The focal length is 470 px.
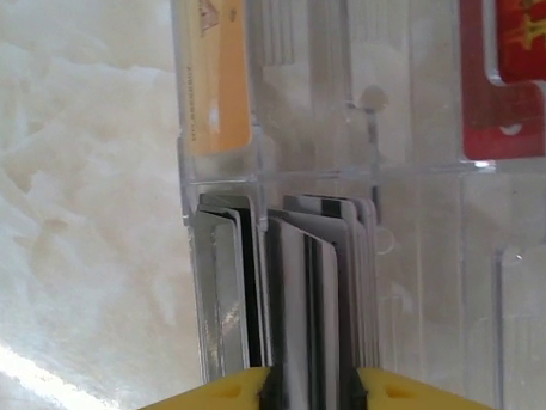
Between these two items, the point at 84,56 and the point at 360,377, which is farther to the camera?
the point at 84,56

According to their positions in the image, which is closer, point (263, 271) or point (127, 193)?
point (263, 271)

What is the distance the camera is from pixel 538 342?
16.5 cm

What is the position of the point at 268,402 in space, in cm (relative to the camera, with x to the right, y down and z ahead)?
(-0.1, 3.5, 8.3)

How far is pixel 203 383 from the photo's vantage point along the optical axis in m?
0.17

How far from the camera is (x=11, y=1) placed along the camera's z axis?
0.17 m

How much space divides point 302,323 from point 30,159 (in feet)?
0.42

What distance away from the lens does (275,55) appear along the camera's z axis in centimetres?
16.5

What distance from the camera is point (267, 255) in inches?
3.80

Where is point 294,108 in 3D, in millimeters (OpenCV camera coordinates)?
(8, -34, 166)

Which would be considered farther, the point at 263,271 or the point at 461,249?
the point at 461,249

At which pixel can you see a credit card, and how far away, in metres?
(314,316), 0.088 metres

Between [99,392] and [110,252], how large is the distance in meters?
0.05

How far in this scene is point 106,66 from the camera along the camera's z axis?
0.17m

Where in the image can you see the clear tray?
(515, 220)

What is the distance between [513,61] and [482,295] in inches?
4.42

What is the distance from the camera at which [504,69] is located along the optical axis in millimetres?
78

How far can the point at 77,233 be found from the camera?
0.569ft
